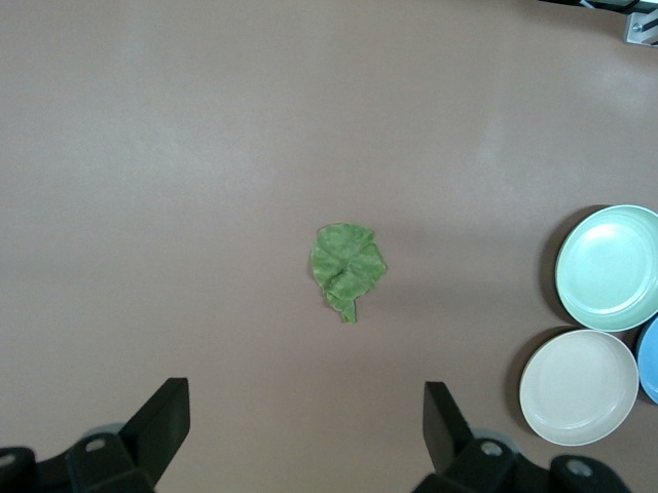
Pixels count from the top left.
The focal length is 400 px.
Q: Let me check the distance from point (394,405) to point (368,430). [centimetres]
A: 6 cm
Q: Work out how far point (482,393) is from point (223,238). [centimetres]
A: 47 cm
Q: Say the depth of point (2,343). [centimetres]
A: 57 cm
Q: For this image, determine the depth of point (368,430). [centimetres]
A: 63 cm
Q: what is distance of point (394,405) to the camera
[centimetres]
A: 63 cm
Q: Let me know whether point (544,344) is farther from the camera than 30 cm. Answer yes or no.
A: yes
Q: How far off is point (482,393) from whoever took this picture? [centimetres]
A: 64 cm
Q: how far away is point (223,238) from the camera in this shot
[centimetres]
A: 58 cm
